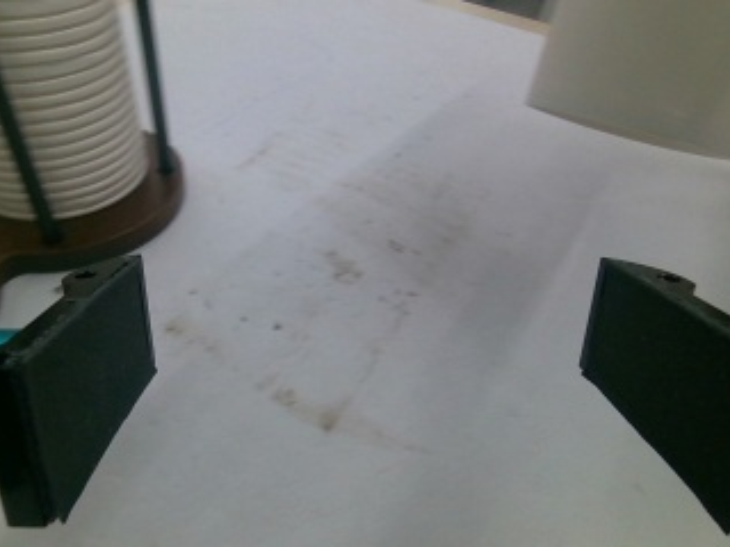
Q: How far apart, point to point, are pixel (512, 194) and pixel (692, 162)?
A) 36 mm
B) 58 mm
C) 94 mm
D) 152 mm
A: D
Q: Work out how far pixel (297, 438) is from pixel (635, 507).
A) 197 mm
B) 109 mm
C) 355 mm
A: B
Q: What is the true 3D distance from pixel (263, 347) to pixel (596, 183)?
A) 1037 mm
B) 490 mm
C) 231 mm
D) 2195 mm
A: C
